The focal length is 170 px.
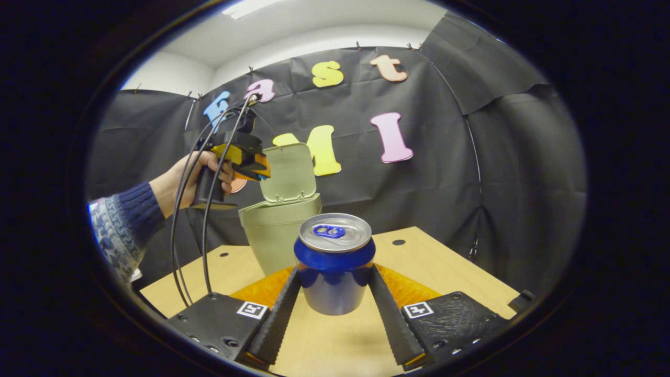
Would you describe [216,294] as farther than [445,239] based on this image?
No

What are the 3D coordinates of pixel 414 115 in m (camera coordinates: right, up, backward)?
(0.406, 0.469, -0.715)

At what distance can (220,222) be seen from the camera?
85.8 cm

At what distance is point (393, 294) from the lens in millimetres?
85

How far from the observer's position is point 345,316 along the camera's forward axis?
11.16 inches

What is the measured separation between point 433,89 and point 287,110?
886 mm

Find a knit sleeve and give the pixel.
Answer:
(123, 220)

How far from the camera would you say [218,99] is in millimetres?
824

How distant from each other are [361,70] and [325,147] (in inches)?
25.13

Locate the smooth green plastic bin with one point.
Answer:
(279,228)

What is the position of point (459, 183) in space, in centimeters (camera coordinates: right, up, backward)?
(64.7, 6.7, -71.3)

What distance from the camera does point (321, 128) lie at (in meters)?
0.848

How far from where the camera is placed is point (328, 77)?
79.2 cm

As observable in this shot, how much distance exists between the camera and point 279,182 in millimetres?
537

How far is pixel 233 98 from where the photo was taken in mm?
837

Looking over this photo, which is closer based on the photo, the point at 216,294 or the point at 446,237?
the point at 216,294

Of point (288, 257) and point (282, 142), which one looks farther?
point (282, 142)

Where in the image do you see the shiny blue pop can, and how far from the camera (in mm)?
[334,267], 97 mm

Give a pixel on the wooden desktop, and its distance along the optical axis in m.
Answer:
[444, 267], 0.378 m

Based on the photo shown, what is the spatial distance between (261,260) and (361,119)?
33.18 inches

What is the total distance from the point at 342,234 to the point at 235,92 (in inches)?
53.71
